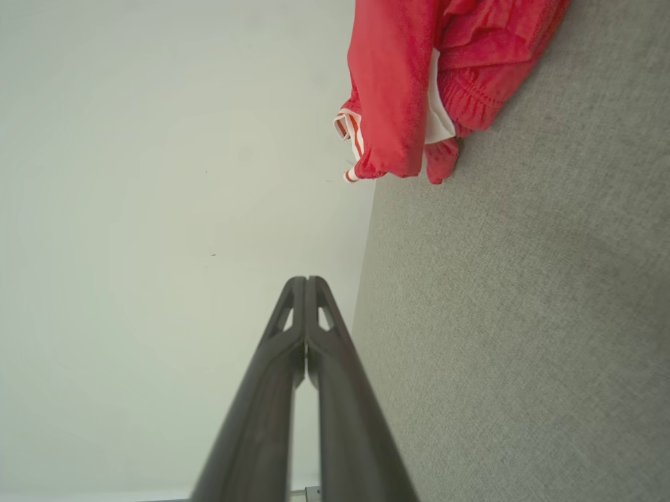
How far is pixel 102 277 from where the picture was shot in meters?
0.591

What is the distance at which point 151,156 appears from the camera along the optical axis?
0.516 m

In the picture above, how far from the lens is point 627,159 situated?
0.118 meters

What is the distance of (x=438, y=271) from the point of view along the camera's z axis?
0.772ft

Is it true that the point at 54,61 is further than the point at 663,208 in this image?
Yes

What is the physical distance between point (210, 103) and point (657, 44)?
50.5 cm

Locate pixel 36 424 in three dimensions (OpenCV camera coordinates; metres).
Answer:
(-0.724, 0.424, 0.765)

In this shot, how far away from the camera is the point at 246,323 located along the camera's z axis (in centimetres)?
69.0

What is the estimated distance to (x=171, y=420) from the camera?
79.5 centimetres

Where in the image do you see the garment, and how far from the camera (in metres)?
(423, 77), 0.163 metres

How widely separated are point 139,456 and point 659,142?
3.678ft

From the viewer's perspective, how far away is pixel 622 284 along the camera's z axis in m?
0.121

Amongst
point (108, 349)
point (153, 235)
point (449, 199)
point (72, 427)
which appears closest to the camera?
point (449, 199)

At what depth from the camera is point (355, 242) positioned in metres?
0.640

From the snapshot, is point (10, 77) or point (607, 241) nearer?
point (607, 241)

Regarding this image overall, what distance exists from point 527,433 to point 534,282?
0.234 feet

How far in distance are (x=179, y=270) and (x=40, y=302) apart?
10.70 inches

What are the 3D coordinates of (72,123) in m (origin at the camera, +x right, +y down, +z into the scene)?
(-0.387, -0.188, 0.474)
